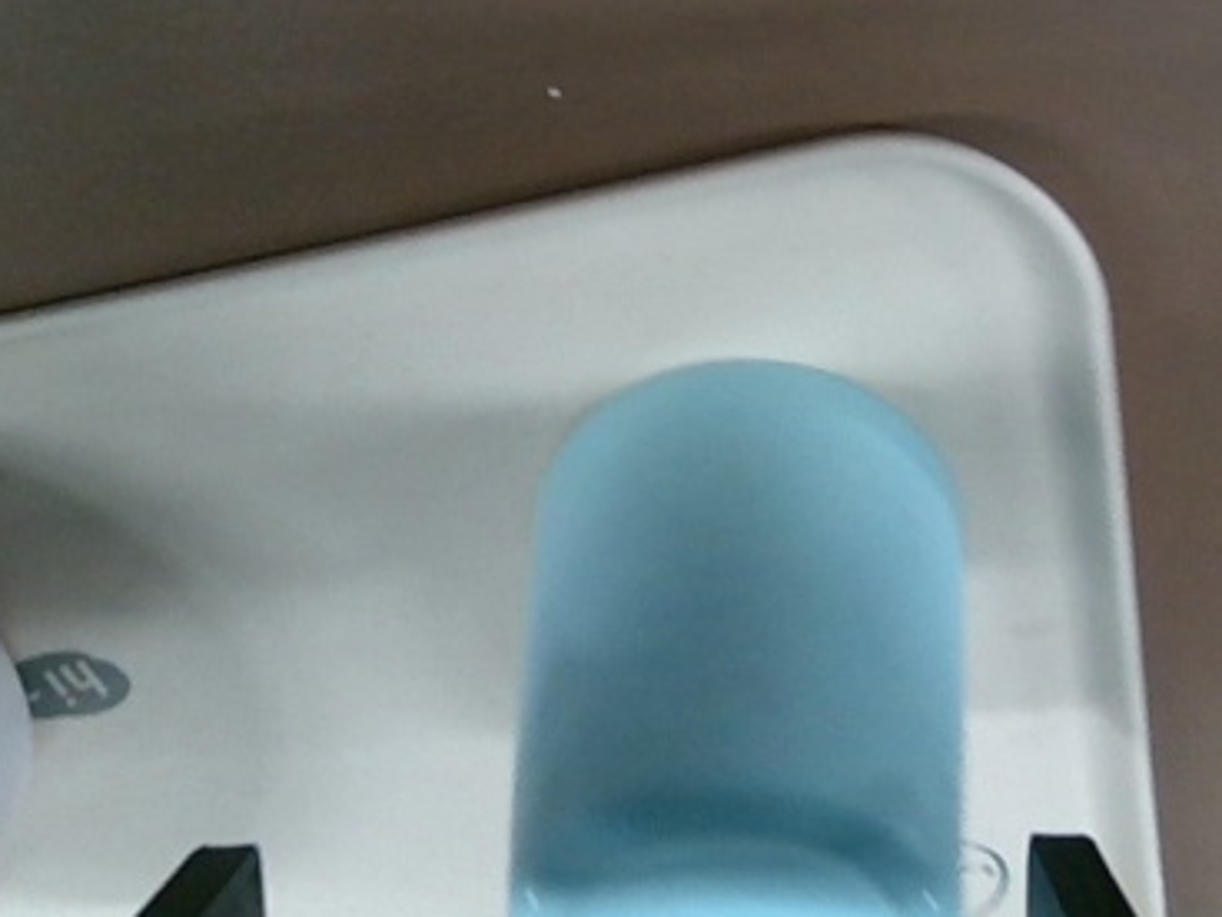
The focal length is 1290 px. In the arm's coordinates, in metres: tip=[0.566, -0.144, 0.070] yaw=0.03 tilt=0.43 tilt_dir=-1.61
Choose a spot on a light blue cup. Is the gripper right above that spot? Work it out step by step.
Light blue cup: at (742, 712)
Spot straight below the gripper: (653, 863)
Gap right in the image ≈ 0.012 m
Gap up in the image ≈ 0.026 m
Image right, in the arm's axes = (cos(yaw), sin(yaw)) = (cos(0.03), sin(0.03)) = (1.000, 0.030)
Image up, in the arm's axes = (-sin(yaw), cos(yaw)) = (-0.030, 1.000)
Move = gap right × image right + gap up × image up = 0.012 × (1.000, 0.030) + 0.026 × (-0.030, 1.000) = (0.011, 0.026) m
Target = tip + move = (0.566, -0.144) + (0.011, 0.026) = (0.577, -0.118) m
Length of the move = √(0.011² + 0.026²) = 0.028 m
Lined up (within 0.02 m)? 0.028 ≥ 0.02, so no
